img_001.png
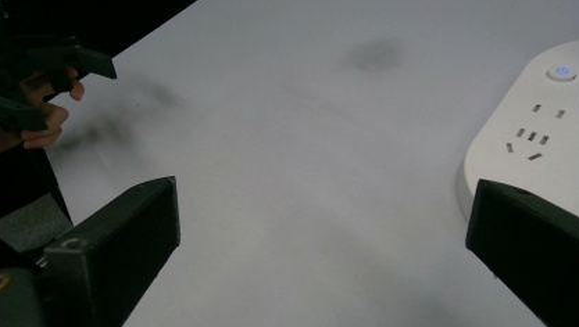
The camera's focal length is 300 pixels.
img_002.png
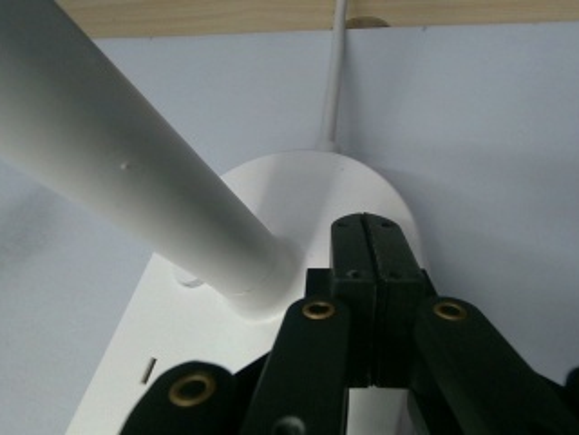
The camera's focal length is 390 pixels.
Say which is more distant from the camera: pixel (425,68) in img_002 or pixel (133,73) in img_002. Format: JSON {"answer": "pixel (133,73) in img_002"}
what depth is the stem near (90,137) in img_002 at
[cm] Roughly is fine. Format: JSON {"answer_cm": 6}
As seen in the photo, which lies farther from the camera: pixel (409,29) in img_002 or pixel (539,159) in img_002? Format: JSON {"answer": "pixel (409,29) in img_002"}
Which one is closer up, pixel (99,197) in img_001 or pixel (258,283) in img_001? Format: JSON {"answer": "pixel (258,283) in img_001"}
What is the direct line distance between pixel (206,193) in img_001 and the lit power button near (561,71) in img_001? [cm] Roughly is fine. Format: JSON {"answer_cm": 29}
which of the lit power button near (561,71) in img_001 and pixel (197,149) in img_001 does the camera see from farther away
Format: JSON {"answer": "pixel (197,149) in img_001"}
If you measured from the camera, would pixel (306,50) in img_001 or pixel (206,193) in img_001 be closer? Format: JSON {"answer": "pixel (206,193) in img_001"}
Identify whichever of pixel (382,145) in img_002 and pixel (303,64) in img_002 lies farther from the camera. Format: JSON {"answer": "pixel (303,64) in img_002"}
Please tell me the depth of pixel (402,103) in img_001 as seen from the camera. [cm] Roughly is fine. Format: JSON {"answer_cm": 27}
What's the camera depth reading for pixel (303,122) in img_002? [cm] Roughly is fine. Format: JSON {"answer_cm": 19}
